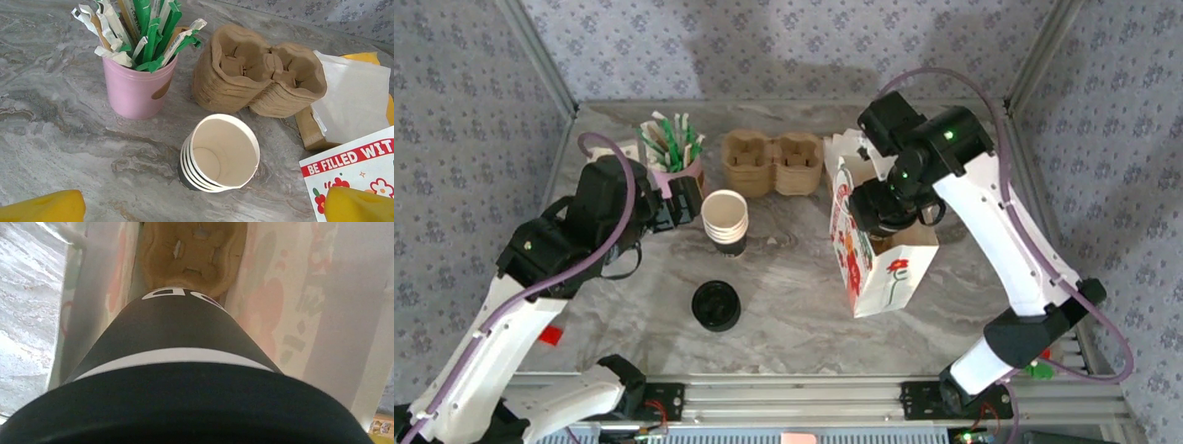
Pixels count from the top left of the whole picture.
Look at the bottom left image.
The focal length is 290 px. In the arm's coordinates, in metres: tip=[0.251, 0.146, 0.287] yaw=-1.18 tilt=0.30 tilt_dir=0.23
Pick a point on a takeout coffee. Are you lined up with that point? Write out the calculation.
Takeout coffee: pixel (176, 402)
Spot straight below the gripper: (168, 325)
Error right in the image ~ -0.003 m
Error up in the image ~ 0.030 m (as if seen from straight overhead; perspective puts the point's pixel below the landing spot)
Image right, in the arm's axes = (cos(yaw), sin(yaw)) = (cos(-1.18), sin(-1.18)) = (0.381, -0.925)
Image up, in the arm's axes = (-sin(yaw), cos(yaw)) = (0.925, 0.381)
Move = error right * image right + error up * image up = -0.003 * (0.381, -0.925) + 0.030 * (0.925, 0.381) = (0.027, 0.014) m
Goal = tip + move = (0.251, 0.146) + (0.027, 0.014) = (0.278, 0.160) m
Length of the move = sqrt(0.027**2 + 0.014**2) = 0.030 m
Lined up (within 0.02 m)? 0.030 >= 0.02, so no
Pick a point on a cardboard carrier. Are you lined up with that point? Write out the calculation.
Cardboard carrier: pixel (195, 242)
Spot straight below the gripper: (168, 325)
Error right in the image ~ 0.030 m
Error up in the image ~ 0.093 m
Image right, in the arm's axes = (cos(yaw), sin(yaw)) = (cos(-1.18), sin(-1.18)) = (0.381, -0.925)
Image up, in the arm's axes = (-sin(yaw), cos(yaw)) = (0.925, 0.381)
Move = error right * image right + error up * image up = 0.030 * (0.381, -0.925) + 0.093 * (0.925, 0.381) = (0.097, 0.008) m
Goal = tip + move = (0.251, 0.146) + (0.097, 0.008) = (0.348, 0.154) m
Length of the move = sqrt(0.097**2 + 0.008**2) = 0.097 m
Lined up (within 0.02 m)? 0.097 >= 0.02, so no
